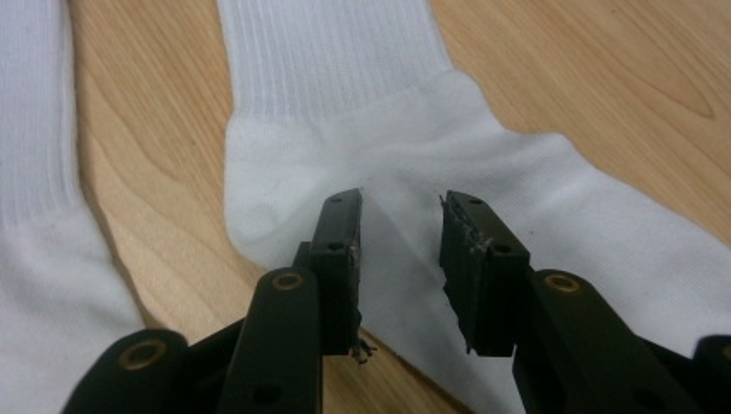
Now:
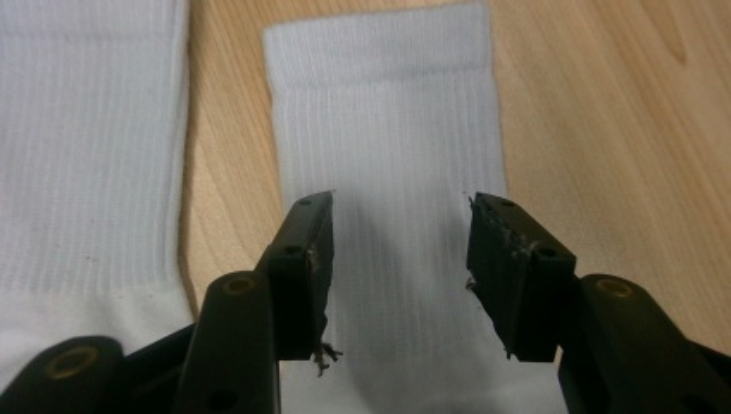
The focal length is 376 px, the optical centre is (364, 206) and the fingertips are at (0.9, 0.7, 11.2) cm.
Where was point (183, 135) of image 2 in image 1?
[70, 63]
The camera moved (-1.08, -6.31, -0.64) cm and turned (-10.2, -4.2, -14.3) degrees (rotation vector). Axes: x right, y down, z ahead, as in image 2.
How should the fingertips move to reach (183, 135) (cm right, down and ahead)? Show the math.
In image 1: (70, 63)
Lens distortion: small
Corrected for the turn = (70, 63) rotated by (10.2, 4.2, 14.3) degrees = (138, -81)
Parallax in y = -81 - 135 = -216 px
Pixels from centre = -81 - 206 = -287 px
Depth = (focal length * move down - pixels from centre * move ahead) / parallax = (376 * (-6.31) - (-287) * (-0.64)) / (-216) = (-2372.56 - 183.68) / (-216) = -2556.24 / (-216) = 11.8 cm
Right of the camera = (x - centre x) * depth / focal length = (183 - 364) * 11.8 / 376 = -5.7 cm
Down from the camera = (y - centre y) * depth / focal length = (135 - 206) * 11.8 / 376 = -2.2 cm
Offset = (right, down, depth) - fingertips = (-5.7, -2.2, 11.8) - (0.9, 0.7, 11.2) = (-6.6, -2.9, 0.6) cm
Between the fingers? no
